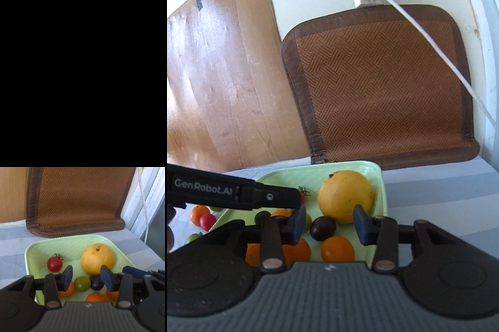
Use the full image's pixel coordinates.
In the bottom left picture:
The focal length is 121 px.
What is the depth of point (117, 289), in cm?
9.6
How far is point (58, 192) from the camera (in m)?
0.308
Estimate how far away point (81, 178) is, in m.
0.314
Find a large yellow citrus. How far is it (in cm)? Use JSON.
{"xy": [97, 258], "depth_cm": 19.8}
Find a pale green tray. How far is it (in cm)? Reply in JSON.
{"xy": [33, 251], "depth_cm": 18.7}
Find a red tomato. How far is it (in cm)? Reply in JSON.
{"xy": [54, 264], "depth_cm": 19.9}
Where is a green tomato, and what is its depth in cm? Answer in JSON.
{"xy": [82, 283], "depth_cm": 18.1}
